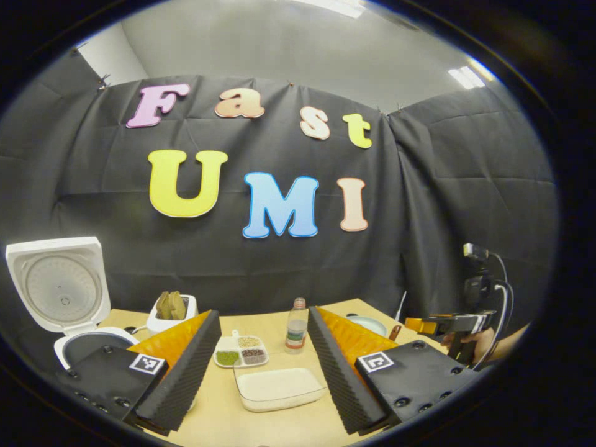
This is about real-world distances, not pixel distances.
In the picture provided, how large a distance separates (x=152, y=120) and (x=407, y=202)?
1.454 metres

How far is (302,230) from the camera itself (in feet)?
3.066

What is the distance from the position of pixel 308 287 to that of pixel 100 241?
1.053m

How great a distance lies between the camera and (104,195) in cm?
54.8

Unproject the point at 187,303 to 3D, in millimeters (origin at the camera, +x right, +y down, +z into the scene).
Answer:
(-360, 310, 536)

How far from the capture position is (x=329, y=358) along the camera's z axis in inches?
3.34

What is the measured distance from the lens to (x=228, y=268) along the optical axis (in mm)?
823

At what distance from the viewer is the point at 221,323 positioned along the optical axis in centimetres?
68.1

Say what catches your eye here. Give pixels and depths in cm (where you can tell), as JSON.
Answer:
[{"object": "rice cooker", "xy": [74, 310]}, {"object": "upright plastic bottle", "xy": [297, 326], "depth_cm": 52.0}, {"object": "white toaster", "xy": [159, 324], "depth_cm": 36.7}, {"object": "tabletop", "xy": [229, 429]}]

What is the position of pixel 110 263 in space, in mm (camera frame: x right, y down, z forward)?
(-823, 208, 568)

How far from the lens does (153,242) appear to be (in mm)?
675

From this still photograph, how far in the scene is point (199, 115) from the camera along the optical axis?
2.402 ft

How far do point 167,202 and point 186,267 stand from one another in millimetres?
335

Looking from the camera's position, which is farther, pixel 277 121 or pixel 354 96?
pixel 354 96

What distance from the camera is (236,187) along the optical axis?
82.3 cm

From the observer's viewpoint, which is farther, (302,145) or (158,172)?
(302,145)

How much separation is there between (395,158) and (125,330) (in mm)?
1695

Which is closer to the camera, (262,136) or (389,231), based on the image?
(262,136)
